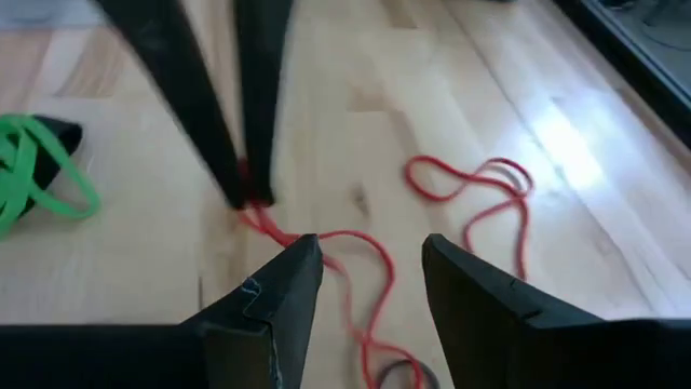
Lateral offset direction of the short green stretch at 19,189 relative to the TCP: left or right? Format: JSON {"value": "left"}
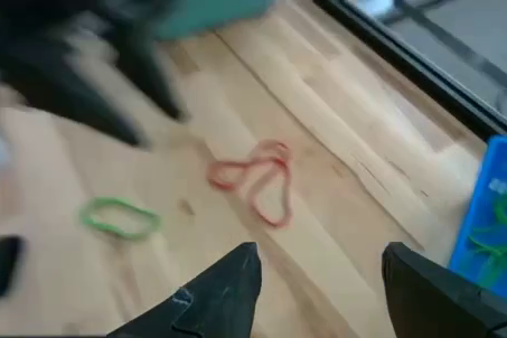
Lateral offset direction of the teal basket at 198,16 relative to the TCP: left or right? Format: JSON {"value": "left"}
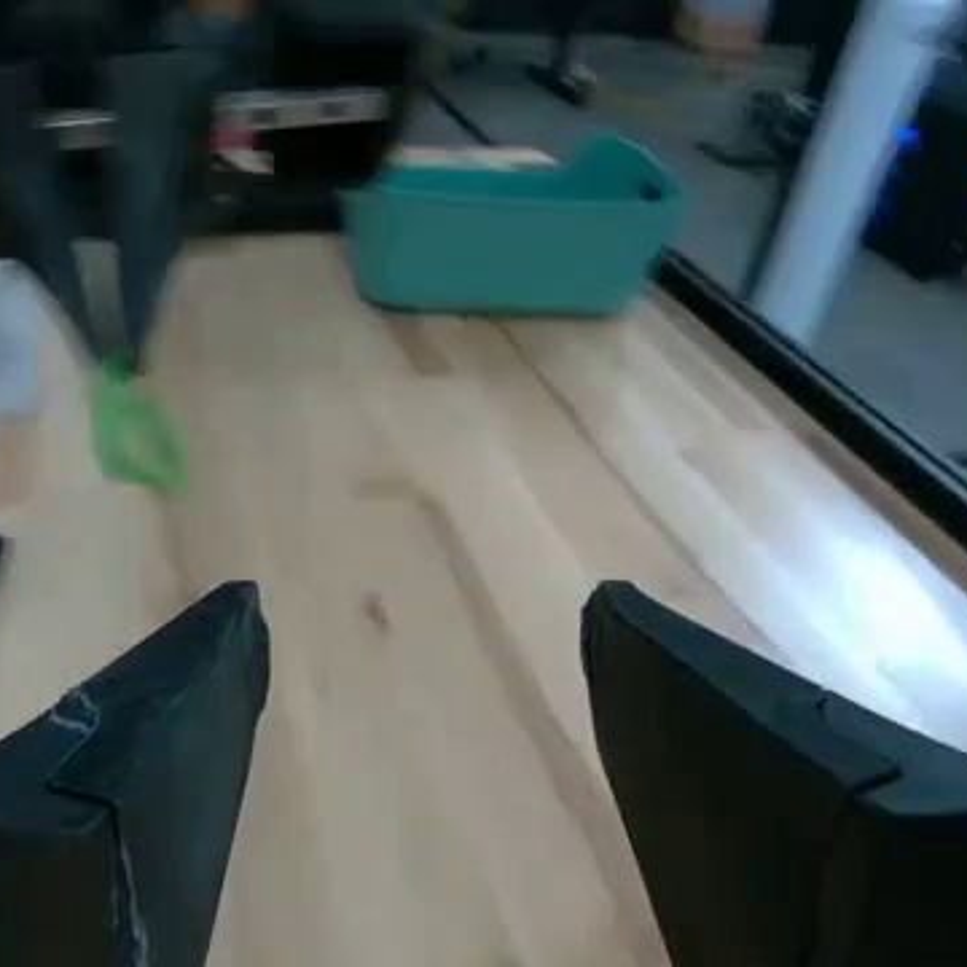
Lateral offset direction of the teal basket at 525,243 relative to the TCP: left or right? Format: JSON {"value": "right"}
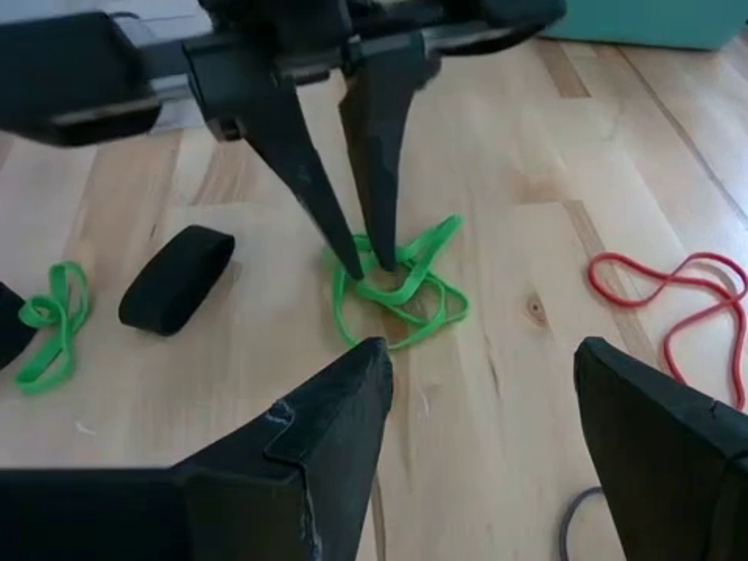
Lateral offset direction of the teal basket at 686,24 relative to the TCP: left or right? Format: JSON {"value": "right"}
